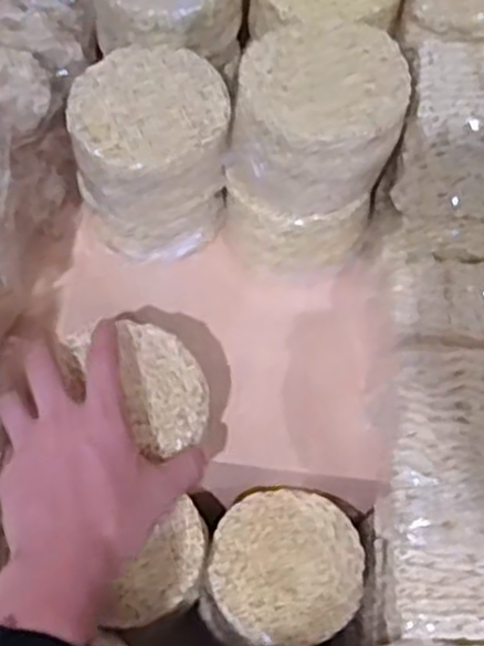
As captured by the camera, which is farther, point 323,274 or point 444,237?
point 323,274

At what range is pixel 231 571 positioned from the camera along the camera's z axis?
0.617 meters

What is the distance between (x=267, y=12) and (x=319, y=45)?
61mm

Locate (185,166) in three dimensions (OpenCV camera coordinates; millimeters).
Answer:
(-41, -112, 600)

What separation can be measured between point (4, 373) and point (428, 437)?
11.59 inches

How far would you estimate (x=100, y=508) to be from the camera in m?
0.456

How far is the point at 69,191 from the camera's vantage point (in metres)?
0.725

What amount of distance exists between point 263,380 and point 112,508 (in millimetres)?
233

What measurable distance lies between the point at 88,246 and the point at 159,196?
11.4 centimetres

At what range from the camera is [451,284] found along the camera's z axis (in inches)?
23.98

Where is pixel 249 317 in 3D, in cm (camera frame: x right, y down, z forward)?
(0.6, -0.4, 69.8)

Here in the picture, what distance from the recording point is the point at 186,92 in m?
0.618

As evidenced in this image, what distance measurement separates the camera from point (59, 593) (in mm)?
416

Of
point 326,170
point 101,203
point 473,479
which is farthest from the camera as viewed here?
point 101,203

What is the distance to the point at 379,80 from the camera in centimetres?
58.9

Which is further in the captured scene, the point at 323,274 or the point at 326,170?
the point at 323,274

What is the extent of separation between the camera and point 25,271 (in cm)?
69.9

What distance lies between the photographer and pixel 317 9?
2.071ft

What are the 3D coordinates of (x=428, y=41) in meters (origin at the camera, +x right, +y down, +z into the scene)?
(0.134, -0.203, 0.614)

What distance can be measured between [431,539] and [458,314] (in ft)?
0.523

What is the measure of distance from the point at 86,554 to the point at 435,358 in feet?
0.792

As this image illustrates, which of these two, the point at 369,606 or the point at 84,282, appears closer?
the point at 369,606

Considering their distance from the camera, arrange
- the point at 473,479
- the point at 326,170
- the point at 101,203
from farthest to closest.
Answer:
the point at 101,203 > the point at 326,170 > the point at 473,479
